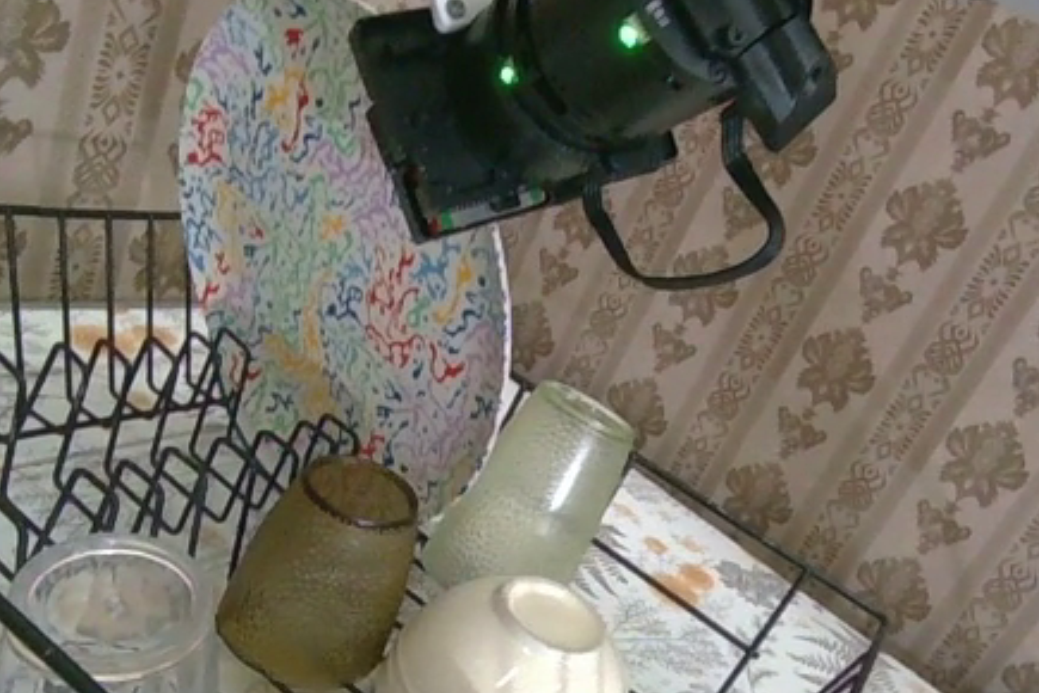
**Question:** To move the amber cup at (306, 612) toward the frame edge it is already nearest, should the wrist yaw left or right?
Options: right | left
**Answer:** right

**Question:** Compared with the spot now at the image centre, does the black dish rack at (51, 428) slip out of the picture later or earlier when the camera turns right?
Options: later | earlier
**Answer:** earlier

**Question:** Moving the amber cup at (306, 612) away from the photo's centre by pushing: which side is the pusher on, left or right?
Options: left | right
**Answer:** right

